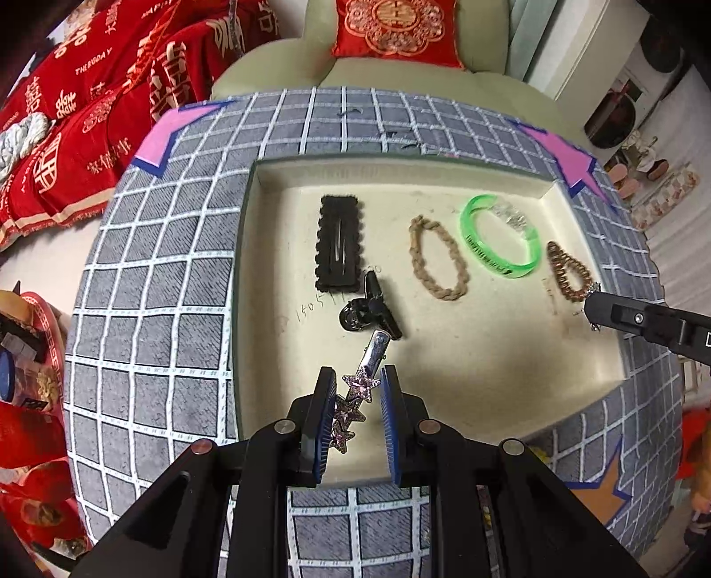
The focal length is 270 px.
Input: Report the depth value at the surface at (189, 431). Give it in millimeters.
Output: 136 mm
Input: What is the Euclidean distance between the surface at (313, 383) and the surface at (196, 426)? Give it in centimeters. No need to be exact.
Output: 8 cm
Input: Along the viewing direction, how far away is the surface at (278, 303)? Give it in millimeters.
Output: 169 mm
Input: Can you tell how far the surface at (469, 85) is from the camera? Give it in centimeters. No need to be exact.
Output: 53 cm
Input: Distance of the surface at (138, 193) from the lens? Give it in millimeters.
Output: 194 mm
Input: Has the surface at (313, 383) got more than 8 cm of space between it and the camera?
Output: Yes
